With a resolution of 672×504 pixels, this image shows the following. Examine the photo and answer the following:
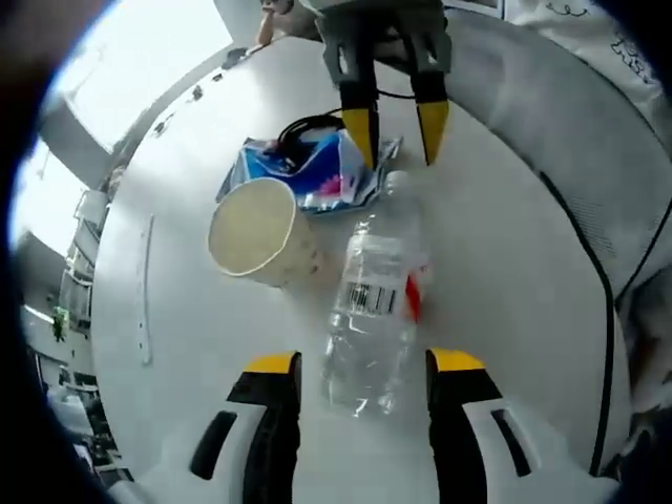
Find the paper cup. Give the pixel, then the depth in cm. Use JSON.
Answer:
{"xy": [260, 234], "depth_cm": 16.4}

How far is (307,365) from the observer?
165 mm

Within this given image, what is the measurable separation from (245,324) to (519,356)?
0.248 meters

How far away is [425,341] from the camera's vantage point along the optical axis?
15.6 cm

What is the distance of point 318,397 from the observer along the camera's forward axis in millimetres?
154

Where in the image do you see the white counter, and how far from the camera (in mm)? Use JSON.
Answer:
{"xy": [504, 263], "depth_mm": 162}

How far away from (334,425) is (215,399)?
0.134m

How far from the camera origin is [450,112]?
9.32 inches

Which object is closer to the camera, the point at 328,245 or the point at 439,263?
the point at 439,263

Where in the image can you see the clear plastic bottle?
(376,305)

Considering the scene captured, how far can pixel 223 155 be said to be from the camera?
0.981 ft

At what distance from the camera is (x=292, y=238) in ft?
0.390

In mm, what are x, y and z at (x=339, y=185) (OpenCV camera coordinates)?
(-16, -68, 196)

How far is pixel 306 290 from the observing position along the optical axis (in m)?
0.188

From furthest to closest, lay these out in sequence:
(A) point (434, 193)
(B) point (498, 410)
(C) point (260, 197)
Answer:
(A) point (434, 193) → (C) point (260, 197) → (B) point (498, 410)

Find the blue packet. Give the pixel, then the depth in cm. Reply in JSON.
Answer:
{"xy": [305, 169], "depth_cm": 19.6}

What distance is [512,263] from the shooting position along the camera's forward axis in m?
0.161

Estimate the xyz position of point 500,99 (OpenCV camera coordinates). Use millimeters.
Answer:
(198, -220, 198)

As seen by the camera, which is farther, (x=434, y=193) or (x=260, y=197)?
(x=434, y=193)

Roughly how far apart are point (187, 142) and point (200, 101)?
0.408 metres

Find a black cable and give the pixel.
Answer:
[303,128]

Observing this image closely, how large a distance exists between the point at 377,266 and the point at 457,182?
139 mm
